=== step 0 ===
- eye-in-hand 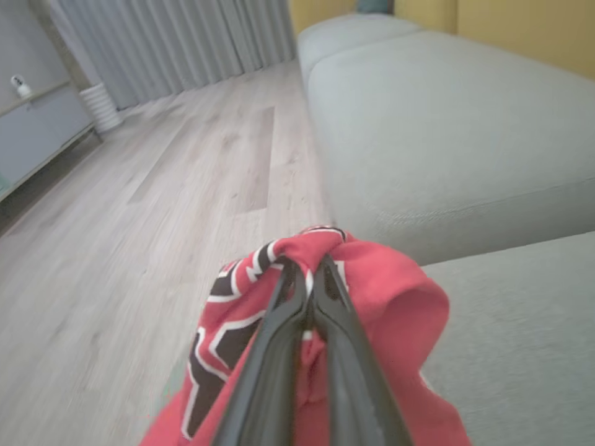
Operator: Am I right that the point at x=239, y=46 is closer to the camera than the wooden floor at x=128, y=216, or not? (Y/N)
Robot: N
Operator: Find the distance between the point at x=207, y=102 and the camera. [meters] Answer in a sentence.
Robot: The image puts the point at x=207, y=102 at a depth of 2.68 m.
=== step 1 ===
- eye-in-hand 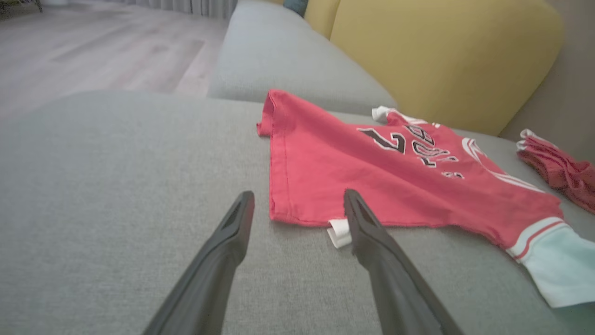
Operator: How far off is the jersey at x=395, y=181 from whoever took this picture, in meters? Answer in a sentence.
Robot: The distance from the camera to the jersey at x=395, y=181 is 0.26 m.
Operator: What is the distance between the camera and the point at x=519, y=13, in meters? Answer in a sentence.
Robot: The estimated depth of the point at x=519, y=13 from the camera is 0.49 m.
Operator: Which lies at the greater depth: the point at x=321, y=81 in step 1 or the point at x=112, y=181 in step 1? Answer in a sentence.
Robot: Seen from the camera, of the point at x=321, y=81 in step 1 and the point at x=112, y=181 in step 1 the further one is the point at x=321, y=81 in step 1.
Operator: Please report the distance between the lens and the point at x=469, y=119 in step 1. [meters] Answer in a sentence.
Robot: The z-distance from the camera to the point at x=469, y=119 in step 1 is 0.65 m.
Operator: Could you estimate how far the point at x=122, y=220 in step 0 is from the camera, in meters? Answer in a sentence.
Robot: In camera coordinates, the point at x=122, y=220 in step 0 has a depth of 1.38 m.
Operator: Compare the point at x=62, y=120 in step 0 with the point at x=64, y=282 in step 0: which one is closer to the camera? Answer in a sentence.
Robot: Depth-wise, of the point at x=62, y=120 in step 0 and the point at x=64, y=282 in step 0, the nearer is the point at x=64, y=282 in step 0.
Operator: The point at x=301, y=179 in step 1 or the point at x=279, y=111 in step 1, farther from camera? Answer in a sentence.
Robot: Between the point at x=301, y=179 in step 1 and the point at x=279, y=111 in step 1, the greater distance from the camera belongs to the point at x=279, y=111 in step 1.
